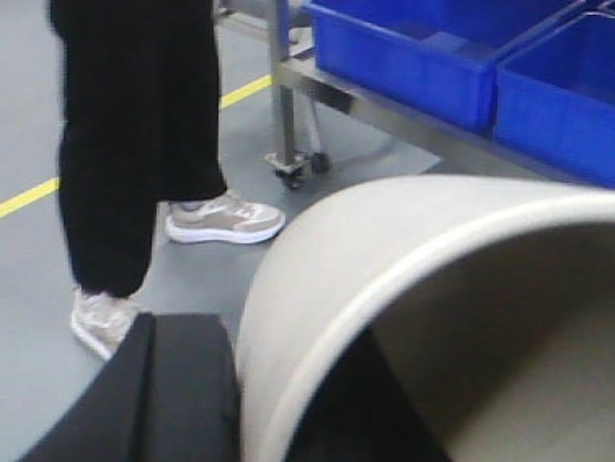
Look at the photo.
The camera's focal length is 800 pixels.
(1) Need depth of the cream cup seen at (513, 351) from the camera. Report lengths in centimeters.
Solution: 16.1 centimeters
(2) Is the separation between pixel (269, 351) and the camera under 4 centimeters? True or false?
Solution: False
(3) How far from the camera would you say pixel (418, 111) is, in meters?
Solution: 1.606 meters
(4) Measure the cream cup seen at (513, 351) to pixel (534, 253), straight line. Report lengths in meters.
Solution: 0.021 meters
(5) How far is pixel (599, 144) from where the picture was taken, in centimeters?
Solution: 135.2 centimeters
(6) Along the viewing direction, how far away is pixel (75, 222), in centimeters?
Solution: 151.4 centimeters
